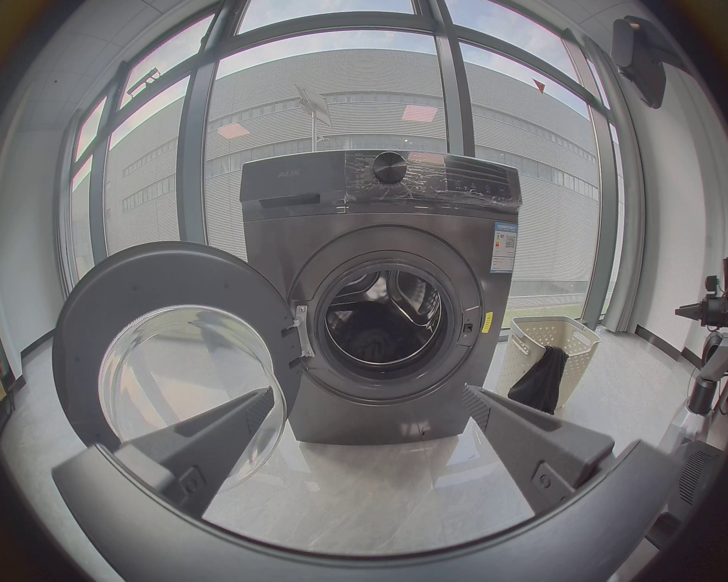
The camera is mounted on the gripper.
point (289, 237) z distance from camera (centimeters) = 36.5
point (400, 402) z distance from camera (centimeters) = 49.6
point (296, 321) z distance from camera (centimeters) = 40.0
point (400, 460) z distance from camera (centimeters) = 51.8
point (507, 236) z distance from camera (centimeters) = 36.2
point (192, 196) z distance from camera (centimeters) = 84.5
